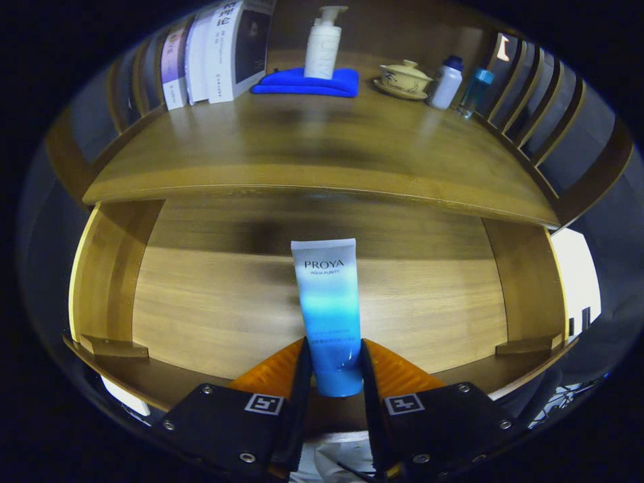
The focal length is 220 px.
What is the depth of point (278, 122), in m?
0.16
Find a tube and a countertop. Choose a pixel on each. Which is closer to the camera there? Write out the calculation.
Tube: at (329, 308), depth ≈ 11.8 cm
Countertop: at (315, 147), depth ≈ 14.9 cm
Depths: 11.8 < 14.9
Answer: tube
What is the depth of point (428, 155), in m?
0.17
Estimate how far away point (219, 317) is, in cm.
18.3
